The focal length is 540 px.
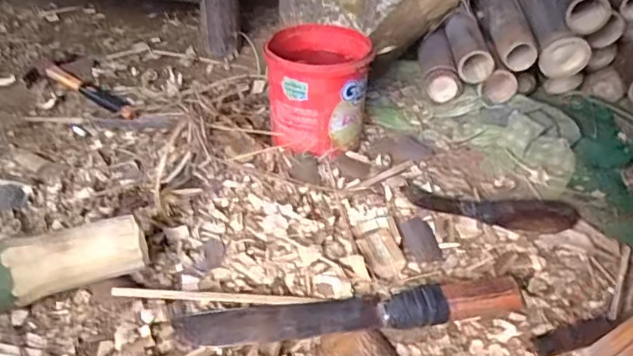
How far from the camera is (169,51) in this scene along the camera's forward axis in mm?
1001

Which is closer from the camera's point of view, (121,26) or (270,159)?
(270,159)

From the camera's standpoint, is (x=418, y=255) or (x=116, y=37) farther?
(x=116, y=37)

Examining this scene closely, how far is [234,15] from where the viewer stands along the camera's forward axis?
1017 millimetres

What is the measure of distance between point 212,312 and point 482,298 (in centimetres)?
27.3

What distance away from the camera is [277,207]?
0.665 meters

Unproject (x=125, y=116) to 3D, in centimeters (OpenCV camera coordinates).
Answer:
(-28.7, -9.3, 81.1)

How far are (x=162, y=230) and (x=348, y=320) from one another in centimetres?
23.7

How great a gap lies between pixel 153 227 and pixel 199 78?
0.375 m

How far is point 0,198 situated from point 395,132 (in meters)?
0.550

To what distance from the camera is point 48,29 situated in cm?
105.7

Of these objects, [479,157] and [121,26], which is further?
[121,26]

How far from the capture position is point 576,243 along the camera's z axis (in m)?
0.681

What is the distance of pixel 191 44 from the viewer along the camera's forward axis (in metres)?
1.026

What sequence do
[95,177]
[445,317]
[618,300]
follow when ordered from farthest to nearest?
[95,177], [618,300], [445,317]

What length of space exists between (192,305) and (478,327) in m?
0.296

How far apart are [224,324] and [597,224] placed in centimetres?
48.4

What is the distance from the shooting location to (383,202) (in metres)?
0.696

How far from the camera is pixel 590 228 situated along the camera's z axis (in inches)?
27.51

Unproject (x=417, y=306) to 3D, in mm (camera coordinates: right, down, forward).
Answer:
(101, 128, 546)

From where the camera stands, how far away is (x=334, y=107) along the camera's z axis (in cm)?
70.6

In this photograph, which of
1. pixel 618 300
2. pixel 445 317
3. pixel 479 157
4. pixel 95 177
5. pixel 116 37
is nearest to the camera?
pixel 445 317

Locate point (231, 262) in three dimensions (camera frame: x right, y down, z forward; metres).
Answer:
(-0.095, 0.094, 0.601)
